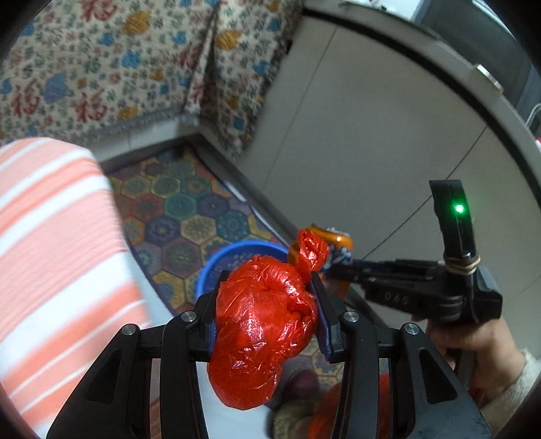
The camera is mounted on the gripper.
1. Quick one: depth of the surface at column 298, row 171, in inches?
I'd say 24.4 in.
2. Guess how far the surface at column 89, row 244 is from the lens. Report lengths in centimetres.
The camera is 13.7 cm from the surface at column 89, row 244.
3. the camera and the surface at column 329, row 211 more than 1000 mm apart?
No.
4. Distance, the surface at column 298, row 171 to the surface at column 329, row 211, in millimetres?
Close to 154 mm.
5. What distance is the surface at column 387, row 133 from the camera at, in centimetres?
Approximately 39.5 cm.
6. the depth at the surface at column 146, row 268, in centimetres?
It's 54.3 cm away.
